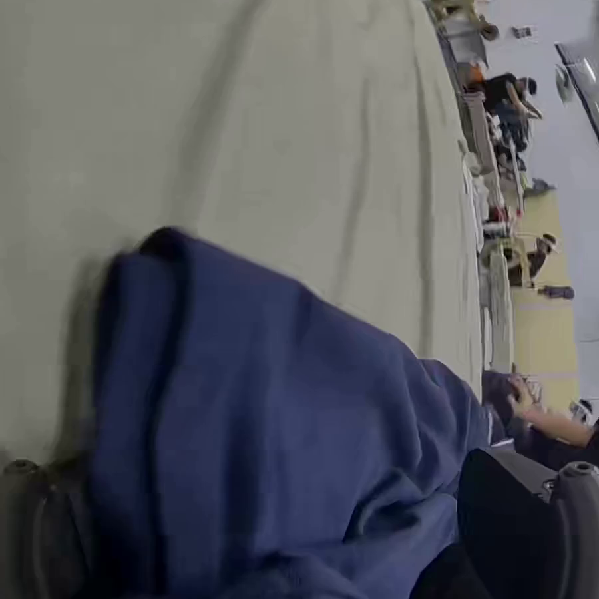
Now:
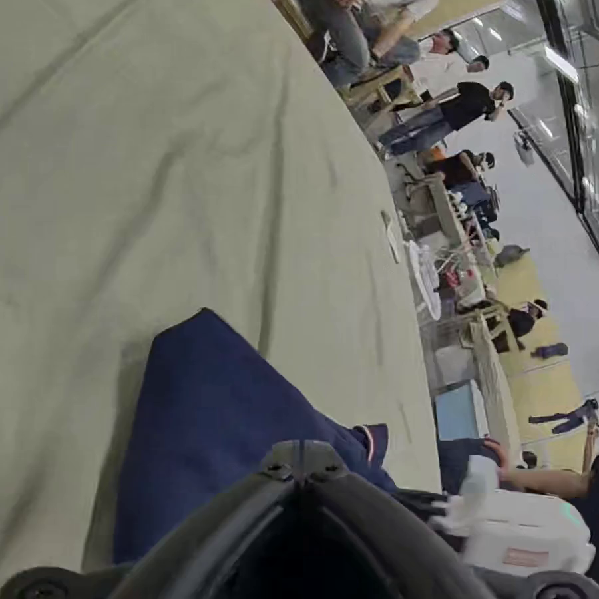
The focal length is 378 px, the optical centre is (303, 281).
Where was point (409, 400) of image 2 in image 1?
[474, 336]
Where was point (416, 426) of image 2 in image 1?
[474, 359]
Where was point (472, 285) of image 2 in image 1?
[495, 212]
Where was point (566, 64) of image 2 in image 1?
out of view
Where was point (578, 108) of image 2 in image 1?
out of view
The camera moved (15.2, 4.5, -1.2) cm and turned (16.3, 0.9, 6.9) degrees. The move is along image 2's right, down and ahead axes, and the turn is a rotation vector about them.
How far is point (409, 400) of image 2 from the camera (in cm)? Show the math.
In image 1: (474, 336)
Lens distortion: too large to triangulate
Depth by eye ≈ 65.6 cm
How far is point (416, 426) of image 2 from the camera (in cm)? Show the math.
In image 1: (474, 359)
Lens distortion: too large to triangulate
Depth by eye ≈ 64.8 cm
